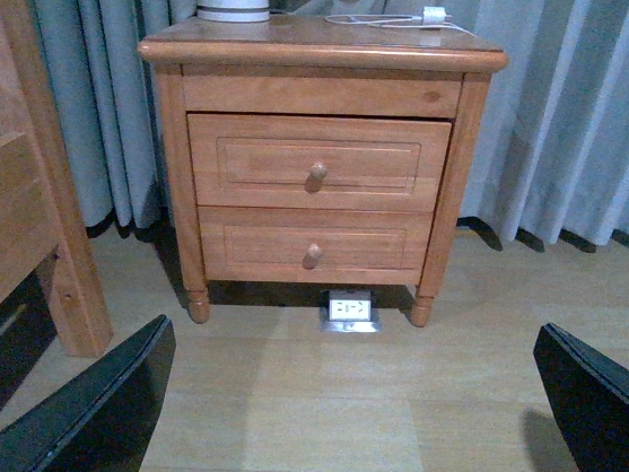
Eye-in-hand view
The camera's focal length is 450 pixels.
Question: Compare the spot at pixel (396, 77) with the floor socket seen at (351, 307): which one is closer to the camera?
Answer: Should be the spot at pixel (396, 77).

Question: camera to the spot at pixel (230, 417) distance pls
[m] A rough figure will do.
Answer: Close to 0.66 m.

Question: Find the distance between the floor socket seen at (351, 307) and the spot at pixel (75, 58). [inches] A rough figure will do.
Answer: Around 29 in.

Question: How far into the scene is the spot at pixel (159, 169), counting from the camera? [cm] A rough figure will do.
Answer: Roughly 105 cm from the viewpoint.

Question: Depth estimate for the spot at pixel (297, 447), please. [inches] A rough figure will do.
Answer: About 25 in from the camera.

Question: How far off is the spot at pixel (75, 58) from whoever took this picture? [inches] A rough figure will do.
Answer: I'd estimate 35 in.

